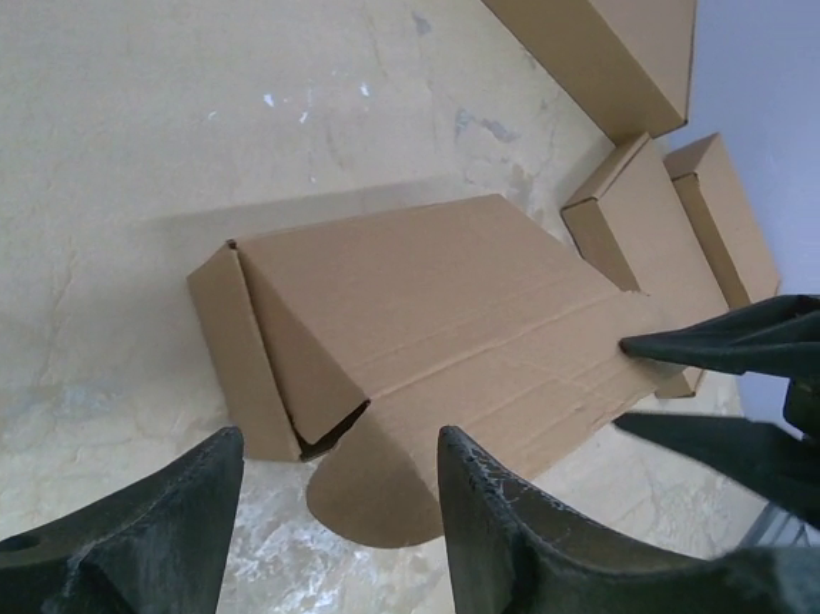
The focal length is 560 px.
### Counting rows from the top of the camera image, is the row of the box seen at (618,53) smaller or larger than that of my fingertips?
Smaller

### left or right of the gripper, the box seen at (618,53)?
Right!

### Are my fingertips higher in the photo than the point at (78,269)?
No

